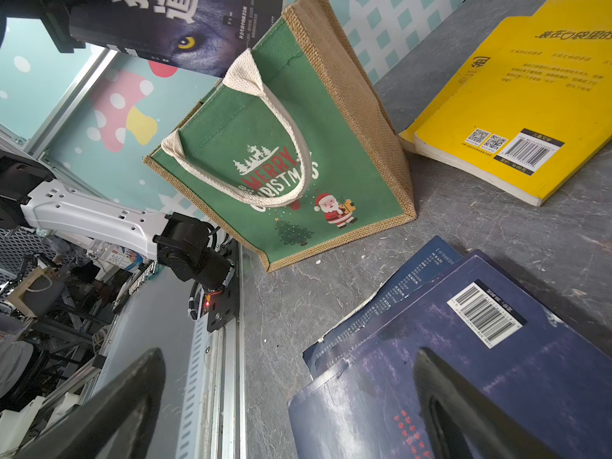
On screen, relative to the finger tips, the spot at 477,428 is lower.
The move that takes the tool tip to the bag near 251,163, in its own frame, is 4.7 cm left, 1.1 cm up and 23.4 cm forward.
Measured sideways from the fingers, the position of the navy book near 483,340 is 13.2 cm right.
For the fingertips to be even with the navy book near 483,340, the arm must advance 6.2 cm.
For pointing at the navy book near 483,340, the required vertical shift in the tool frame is down.
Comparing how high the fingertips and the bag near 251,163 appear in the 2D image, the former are lower.
